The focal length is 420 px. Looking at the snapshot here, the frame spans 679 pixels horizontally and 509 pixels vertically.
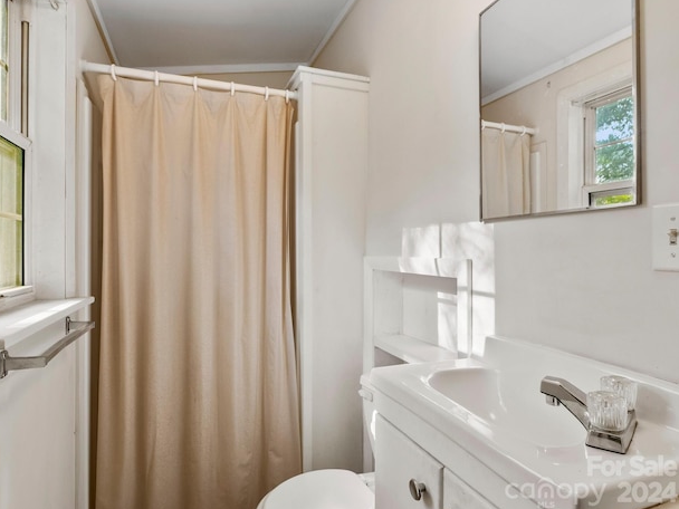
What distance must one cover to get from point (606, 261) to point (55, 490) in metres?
1.72

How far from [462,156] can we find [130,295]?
141 cm

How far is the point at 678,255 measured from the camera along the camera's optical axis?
72 cm

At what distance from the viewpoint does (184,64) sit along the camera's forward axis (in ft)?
8.66

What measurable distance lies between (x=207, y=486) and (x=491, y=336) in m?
1.43

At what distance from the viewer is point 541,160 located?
1.03m

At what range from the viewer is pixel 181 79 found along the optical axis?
183cm

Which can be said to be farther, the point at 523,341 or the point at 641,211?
the point at 523,341

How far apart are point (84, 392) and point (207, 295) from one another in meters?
0.58

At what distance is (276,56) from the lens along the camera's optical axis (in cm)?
258

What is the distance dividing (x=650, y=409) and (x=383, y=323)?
115 cm

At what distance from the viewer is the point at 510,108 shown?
44.0 inches

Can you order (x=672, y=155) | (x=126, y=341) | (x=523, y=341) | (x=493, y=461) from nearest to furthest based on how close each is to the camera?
(x=493, y=461) → (x=672, y=155) → (x=523, y=341) → (x=126, y=341)

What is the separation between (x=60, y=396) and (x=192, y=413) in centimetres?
56

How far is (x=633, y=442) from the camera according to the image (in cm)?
66

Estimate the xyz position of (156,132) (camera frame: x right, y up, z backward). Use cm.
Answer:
(-77, 52, -178)

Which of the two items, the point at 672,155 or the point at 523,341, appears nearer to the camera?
the point at 672,155

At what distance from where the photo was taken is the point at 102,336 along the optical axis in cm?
172

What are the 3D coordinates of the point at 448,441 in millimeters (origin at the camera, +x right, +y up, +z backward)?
(192, -330, -740)

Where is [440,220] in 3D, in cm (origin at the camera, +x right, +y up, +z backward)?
(34, 11, -141)

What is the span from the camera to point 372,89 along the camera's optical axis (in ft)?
6.25

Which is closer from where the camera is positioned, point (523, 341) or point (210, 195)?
point (523, 341)

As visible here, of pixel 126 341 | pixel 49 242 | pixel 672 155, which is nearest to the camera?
pixel 672 155
